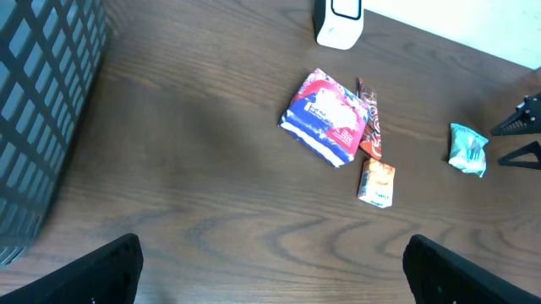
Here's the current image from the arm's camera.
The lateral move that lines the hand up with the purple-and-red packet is 9.1 cm right.
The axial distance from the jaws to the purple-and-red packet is 37.4 cm.
